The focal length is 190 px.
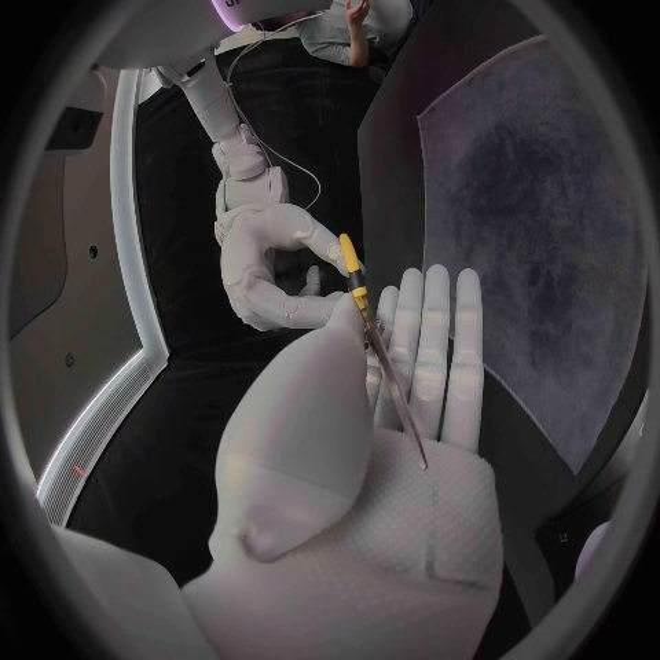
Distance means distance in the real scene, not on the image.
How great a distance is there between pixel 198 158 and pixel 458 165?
1421 mm

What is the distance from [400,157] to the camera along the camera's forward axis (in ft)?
1.056

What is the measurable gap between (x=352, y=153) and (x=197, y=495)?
155.8 cm

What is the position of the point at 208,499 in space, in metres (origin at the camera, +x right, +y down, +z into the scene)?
(-0.474, 0.517, 0.506)

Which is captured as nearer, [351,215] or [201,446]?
[201,446]

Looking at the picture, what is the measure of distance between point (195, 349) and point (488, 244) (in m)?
1.792

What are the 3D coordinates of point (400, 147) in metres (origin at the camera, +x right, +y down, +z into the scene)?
(0.147, -0.315, 0.310)

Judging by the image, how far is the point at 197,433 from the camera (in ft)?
2.439

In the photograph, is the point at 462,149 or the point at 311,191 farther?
the point at 311,191

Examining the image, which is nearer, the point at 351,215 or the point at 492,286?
the point at 492,286

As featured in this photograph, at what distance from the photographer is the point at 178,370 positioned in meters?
1.165

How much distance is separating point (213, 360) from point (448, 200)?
149.9cm

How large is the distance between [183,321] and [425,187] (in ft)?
5.699

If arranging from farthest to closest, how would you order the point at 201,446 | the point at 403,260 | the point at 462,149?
1. the point at 201,446
2. the point at 403,260
3. the point at 462,149

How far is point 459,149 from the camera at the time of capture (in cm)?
16.7

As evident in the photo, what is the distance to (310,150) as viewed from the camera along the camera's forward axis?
2.940ft

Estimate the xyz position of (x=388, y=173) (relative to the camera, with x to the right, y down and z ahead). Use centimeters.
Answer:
(14.3, -32.1, 39.8)

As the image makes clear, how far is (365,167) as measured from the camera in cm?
56.6

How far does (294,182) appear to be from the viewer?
968 millimetres

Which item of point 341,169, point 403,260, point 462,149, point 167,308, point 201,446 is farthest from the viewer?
point 167,308

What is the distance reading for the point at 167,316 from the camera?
48.58 inches

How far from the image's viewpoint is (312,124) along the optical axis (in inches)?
32.48

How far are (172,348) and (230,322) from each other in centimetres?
69.8
